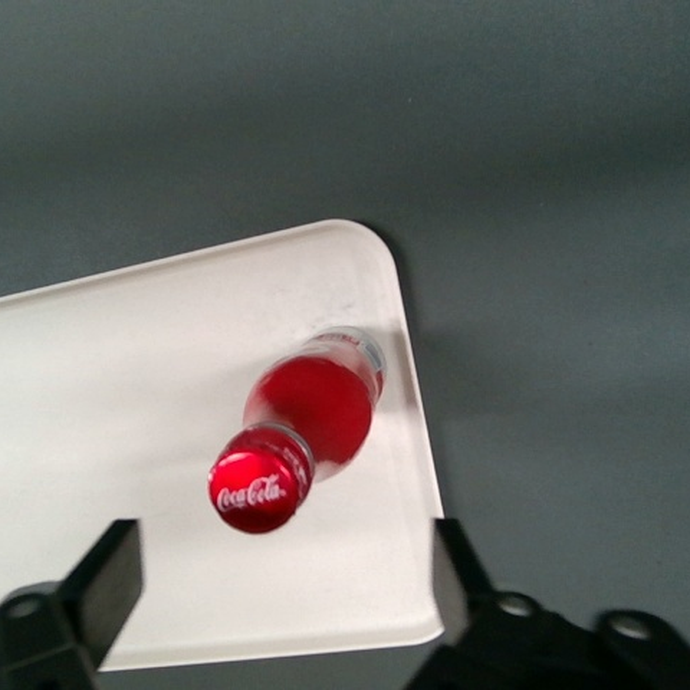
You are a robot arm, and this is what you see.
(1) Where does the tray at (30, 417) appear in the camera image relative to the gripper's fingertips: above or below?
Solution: In the camera image, the tray at (30, 417) is above the gripper's fingertips.
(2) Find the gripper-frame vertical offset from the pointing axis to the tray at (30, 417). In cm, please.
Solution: The gripper should go 2.1cm down.
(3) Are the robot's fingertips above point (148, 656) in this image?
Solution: Yes.
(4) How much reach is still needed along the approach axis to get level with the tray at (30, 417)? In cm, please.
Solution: The tray: 20.8cm.
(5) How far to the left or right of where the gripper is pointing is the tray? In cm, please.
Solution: 17.9cm left to line up with the tray.
